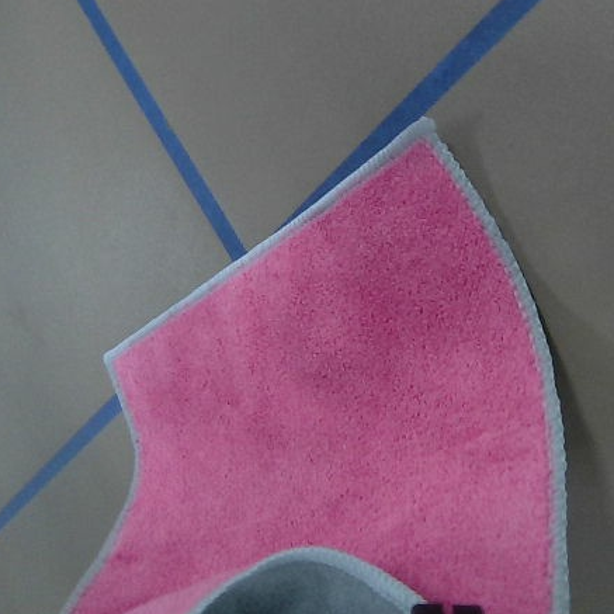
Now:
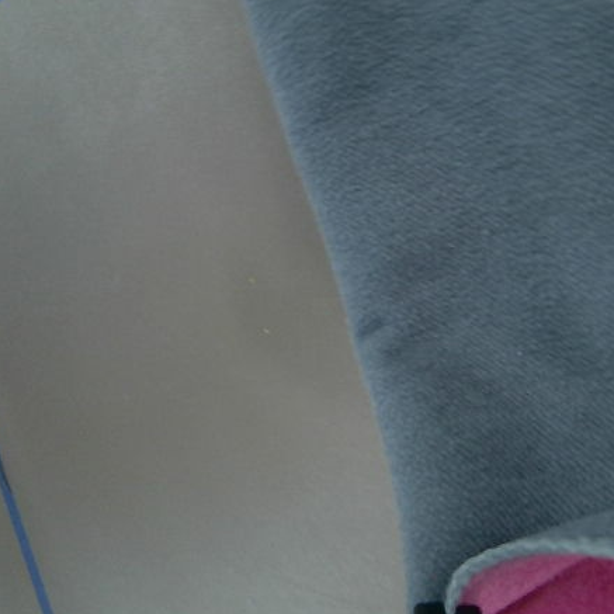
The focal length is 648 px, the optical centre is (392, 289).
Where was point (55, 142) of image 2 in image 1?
[81, 580]
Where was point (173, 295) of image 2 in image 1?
out of view
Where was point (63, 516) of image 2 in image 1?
out of view
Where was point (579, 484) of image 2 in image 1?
out of view
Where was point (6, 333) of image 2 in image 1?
out of view
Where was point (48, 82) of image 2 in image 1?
[70, 543]
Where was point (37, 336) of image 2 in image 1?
out of view
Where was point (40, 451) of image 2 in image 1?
out of view
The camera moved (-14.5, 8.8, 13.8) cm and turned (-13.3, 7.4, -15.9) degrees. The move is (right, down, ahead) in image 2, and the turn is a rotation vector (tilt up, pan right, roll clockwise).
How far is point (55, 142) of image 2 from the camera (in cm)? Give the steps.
Same point in image 1: (81, 580)
Lens distortion: small
Corrected for the turn = (81, 580) rotated by (13.3, -7.4, 15.9) degrees = (-56, 324)
Disparity in y = 324 - 142 = 182 px
Pixels from centre = 324 - 289 = 35 px
Depth = (focal length * move down - pixels from centre * move ahead) / disparity = (648 * 8.8 - 35 * 13.8) / 182 = (5702.4 - 483) / 182 = 5219.4 / 182 = 28.7 cm
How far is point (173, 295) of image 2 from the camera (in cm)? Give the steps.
Same point in image 1: out of view, so can't triangulate
Depth ≈ 27.0 cm
